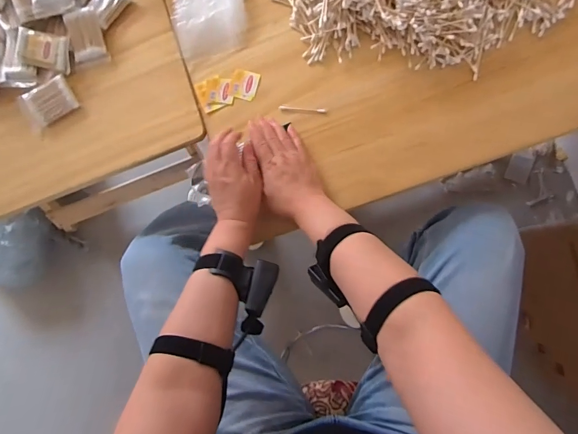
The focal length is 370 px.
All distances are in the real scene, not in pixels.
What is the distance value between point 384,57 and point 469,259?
0.323m

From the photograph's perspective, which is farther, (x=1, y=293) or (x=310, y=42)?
(x=1, y=293)

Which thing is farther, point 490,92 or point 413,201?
point 413,201

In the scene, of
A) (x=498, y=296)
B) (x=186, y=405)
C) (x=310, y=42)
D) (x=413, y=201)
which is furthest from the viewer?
(x=413, y=201)

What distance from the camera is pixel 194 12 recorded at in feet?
1.995

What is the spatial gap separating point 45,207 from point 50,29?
24.58 inches

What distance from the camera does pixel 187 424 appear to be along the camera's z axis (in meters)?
0.340

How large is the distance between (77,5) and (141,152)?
10.53 inches

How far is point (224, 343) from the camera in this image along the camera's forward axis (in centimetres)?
43.1

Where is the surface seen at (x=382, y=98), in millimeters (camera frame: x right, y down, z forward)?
(142, -179, 567)

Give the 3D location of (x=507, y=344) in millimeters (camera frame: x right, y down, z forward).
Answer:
(301, 176, 515)

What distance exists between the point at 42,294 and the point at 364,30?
4.250 ft

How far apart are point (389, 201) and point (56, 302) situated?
118.6 cm

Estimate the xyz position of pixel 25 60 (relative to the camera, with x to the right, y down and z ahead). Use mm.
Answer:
(-439, -260, 621)

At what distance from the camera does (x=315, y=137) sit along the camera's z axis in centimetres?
57.7

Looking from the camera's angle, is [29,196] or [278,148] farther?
[29,196]

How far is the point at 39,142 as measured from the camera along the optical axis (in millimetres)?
646

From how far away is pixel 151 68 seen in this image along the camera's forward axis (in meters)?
0.618

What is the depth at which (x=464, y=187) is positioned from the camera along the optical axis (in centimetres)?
104.0

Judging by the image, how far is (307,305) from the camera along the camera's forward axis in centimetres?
105.6

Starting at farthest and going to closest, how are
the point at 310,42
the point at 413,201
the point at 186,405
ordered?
the point at 413,201 → the point at 310,42 → the point at 186,405

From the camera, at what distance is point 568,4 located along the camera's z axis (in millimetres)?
535

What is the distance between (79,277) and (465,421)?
1327mm
